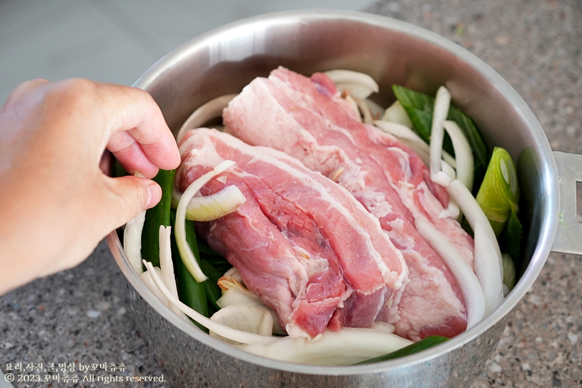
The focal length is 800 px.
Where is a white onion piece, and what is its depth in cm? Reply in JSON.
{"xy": [333, 347], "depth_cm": 36.2}
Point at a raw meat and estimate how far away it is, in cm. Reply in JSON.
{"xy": [368, 180], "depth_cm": 40.7}
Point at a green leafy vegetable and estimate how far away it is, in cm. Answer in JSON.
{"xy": [185, 278], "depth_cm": 38.4}
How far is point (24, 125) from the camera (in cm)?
29.9
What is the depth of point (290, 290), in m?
0.376
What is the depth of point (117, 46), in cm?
56.5
